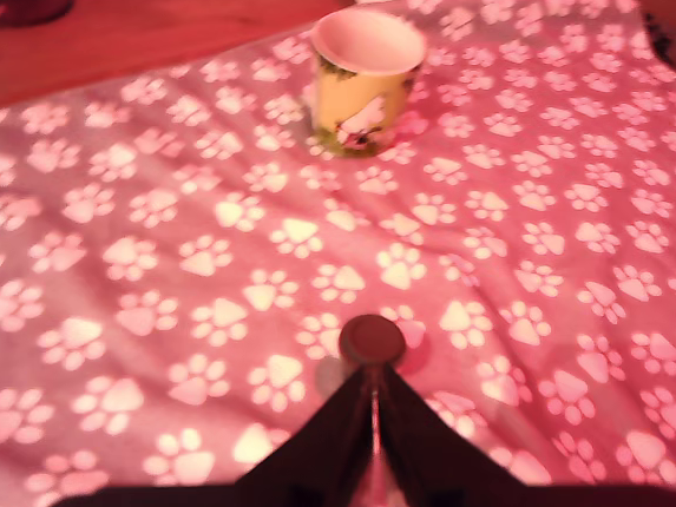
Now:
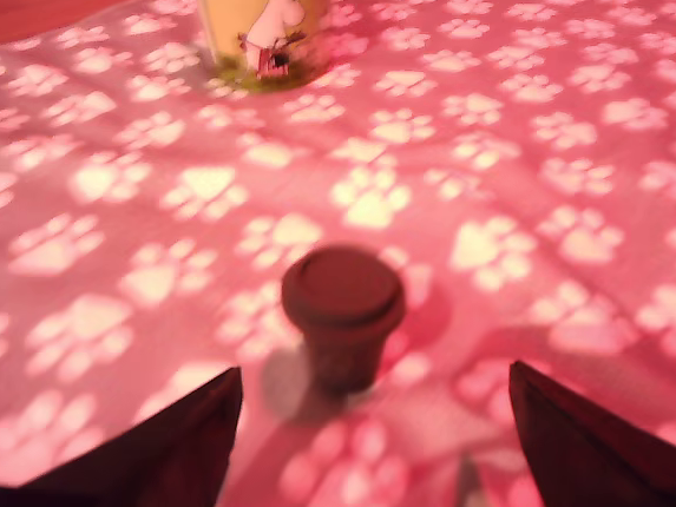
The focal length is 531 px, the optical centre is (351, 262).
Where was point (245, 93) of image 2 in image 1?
[332, 155]
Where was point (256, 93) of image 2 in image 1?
[340, 157]
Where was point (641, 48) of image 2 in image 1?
[628, 175]
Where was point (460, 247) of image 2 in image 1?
[447, 315]
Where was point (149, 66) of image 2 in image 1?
[268, 114]
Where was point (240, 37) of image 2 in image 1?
[337, 122]
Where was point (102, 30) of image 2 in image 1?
[235, 66]
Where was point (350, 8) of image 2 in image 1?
[422, 85]
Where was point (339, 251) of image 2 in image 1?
[375, 319]
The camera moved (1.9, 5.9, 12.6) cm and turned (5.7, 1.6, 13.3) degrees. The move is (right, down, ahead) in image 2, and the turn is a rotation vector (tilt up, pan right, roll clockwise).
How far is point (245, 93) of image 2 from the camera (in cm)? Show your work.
Same point in image 1: (332, 155)
Lens distortion: small
Corrected for the turn = (332, 155) rotated by (-5.7, -1.6, -13.3) degrees = (300, 217)
Parallax in y = 217 - 93 = 124 px
Pixels from centre = 217 - 262 = -45 px
Depth = (focal length * move down - pixels from centre * move ahead) / parallax = (531 * 5.9 - (-45) * 12.6) / 124 = (3132.9 - (-567)) / 124 = 3699.9 / 124 = 29.8 cm
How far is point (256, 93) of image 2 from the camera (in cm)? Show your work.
Same point in image 1: (340, 157)
Lens distortion: small
Corrected for the turn = (340, 157) rotated by (-5.7, -1.6, -13.3) degrees = (308, 217)
Parallax in y = 217 - 93 = 124 px
Pixels from centre = 217 - 262 = -45 px
Depth = (focal length * move down - pixels from centre * move ahead) / parallax = (531 * 5.9 - (-45) * 12.6) / 124 = (3132.9 - (-567)) / 124 = 3699.9 / 124 = 29.8 cm
